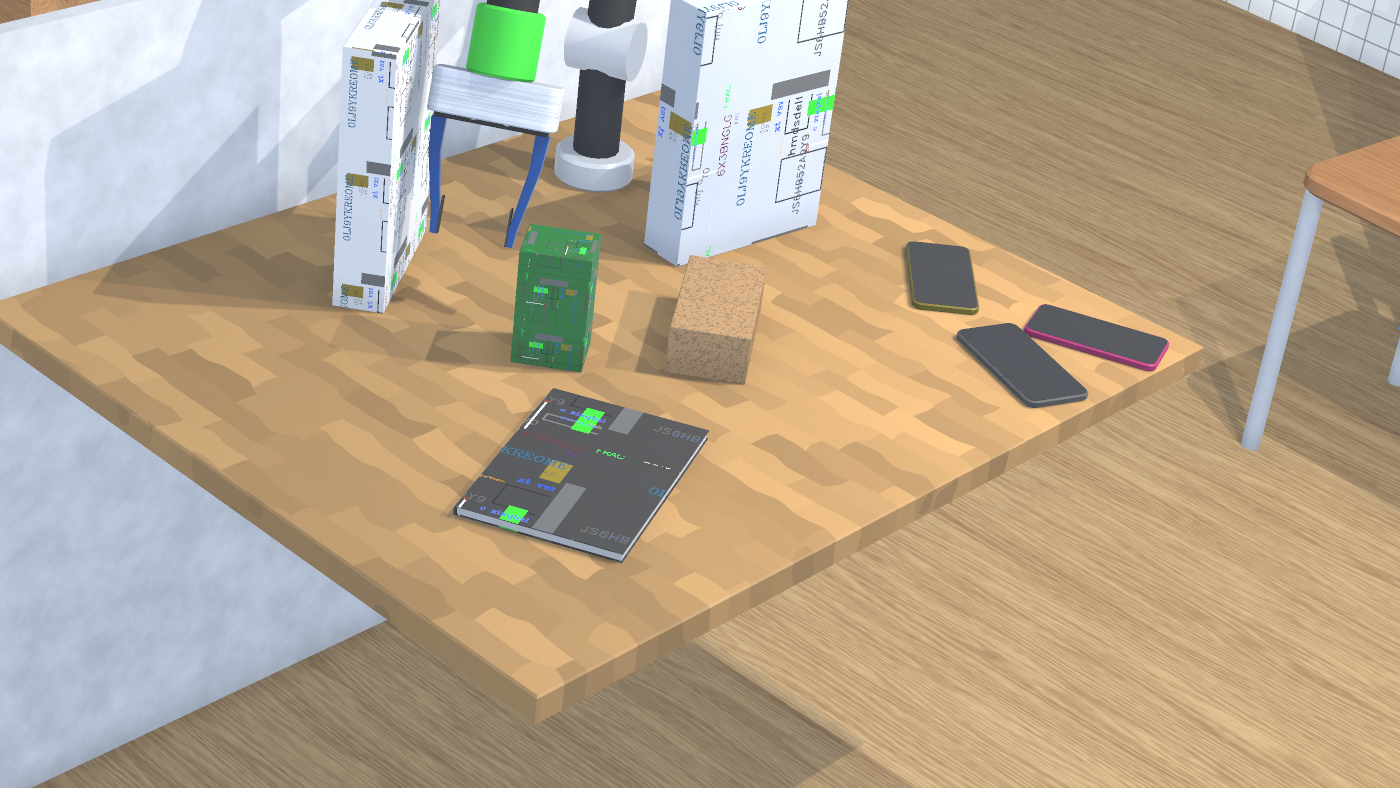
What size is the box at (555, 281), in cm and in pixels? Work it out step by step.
Actual span ~ 13.8 cm
Opposite edges: (547, 366), (561, 228)
Apparent span = sqrt((561 - 547)**2 + (366 - 228)**2) = 139 px
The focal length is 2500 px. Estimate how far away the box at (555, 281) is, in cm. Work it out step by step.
Depth = focal length * actual span / apparent span = 2500 * 13.8 / 139 = 248.2 cm
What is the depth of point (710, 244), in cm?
272.1
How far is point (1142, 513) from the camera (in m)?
3.605
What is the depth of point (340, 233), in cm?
250.3
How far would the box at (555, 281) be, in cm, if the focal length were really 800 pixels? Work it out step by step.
Depth = focal length * actual span / apparent span = 800 * 13.8 / 139 = 79.4 cm
